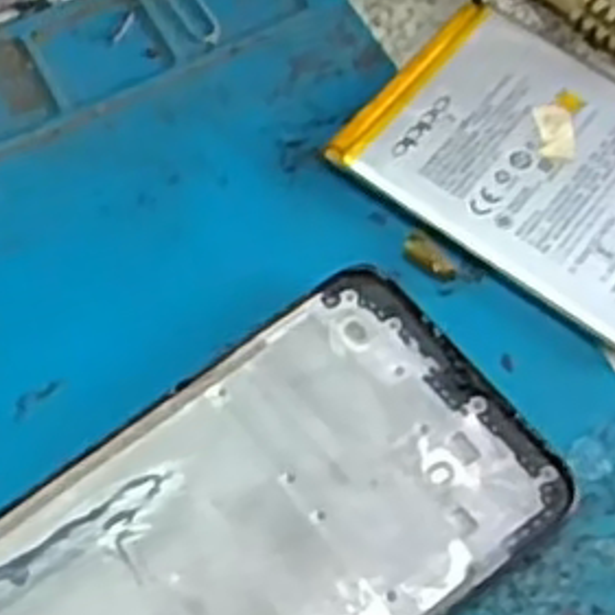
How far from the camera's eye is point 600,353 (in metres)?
0.281

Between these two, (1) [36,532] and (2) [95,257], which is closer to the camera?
(1) [36,532]

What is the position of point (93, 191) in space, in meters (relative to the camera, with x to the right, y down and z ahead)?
(-0.051, -0.028, 0.298)

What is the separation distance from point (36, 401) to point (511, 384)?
105 millimetres

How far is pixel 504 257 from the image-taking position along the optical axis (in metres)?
0.285

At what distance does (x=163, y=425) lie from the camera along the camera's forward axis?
10.42 inches

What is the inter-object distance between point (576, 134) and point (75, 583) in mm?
157

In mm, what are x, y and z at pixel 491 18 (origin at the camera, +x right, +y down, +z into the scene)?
(46, -72, 319)

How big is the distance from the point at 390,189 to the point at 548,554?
9.1cm

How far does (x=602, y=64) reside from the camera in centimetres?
31.6

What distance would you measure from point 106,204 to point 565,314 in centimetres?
11.0

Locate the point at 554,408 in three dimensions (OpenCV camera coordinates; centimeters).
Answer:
(5.4, 2.2, 27.4)

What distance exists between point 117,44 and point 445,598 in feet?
0.527

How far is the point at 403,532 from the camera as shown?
0.255m

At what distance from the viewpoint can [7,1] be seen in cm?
32.4

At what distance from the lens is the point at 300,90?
0.313 meters

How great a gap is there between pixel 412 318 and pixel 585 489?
0.052 metres

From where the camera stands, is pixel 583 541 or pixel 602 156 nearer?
pixel 583 541

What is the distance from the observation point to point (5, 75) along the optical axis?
311mm

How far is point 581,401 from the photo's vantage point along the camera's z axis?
0.276 meters
